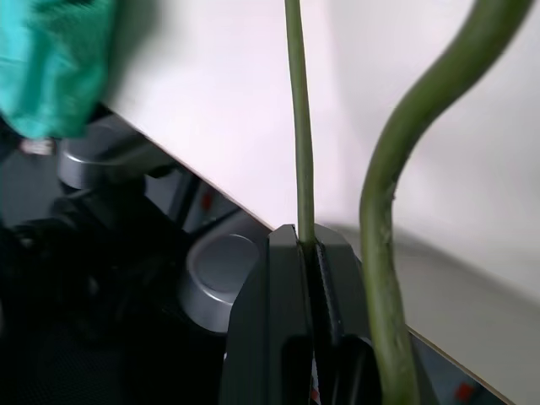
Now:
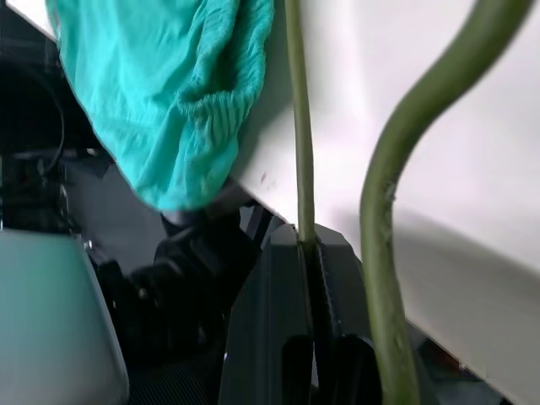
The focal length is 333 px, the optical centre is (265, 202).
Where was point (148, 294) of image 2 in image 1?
[34, 243]
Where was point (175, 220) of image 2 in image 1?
[76, 184]
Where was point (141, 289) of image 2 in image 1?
[25, 239]
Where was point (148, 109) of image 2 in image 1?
[17, 33]
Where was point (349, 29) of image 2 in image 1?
out of view
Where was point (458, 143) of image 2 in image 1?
[268, 48]
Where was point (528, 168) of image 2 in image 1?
[311, 63]
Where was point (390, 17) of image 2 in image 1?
out of view
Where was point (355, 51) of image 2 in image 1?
out of view
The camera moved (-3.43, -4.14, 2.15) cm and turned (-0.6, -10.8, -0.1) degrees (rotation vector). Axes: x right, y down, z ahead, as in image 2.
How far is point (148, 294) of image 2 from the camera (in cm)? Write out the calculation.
Same point in image 1: (34, 243)
Lens distortion: small
Corrected for the turn = (34, 243) rotated by (0.6, 10.8, 0.1) degrees = (117, 235)
Disparity in y = 235 − 294 = -59 px
Pixels from centre = 235 − 202 = 33 px
Depth = (focal length × move down − pixels from centre × move ahead) / disparity = (333 × (-4.14) − 33 × 2.15) / (-59) = (-1378.62 − 70.95) / (-59) = -1449.57 / (-59) = 24.6 cm
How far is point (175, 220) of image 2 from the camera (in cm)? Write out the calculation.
Same point in image 1: (76, 184)
Lens distortion: small
Corrected for the turn = (76, 184) rotated by (0.6, 10.8, 0.1) degrees = (152, 182)
Disparity in y = 182 − 220 = -38 px
Pixels from centre = 182 − 202 = -20 px
Depth = (focal length × move down − pixels from centre × move ahead) / disparity = (333 × (-4.14) − (-20) × 2.15) / (-38) = (-1378.62 − (-43)) / (-38) = -1335.62 / (-38) = 35.1 cm
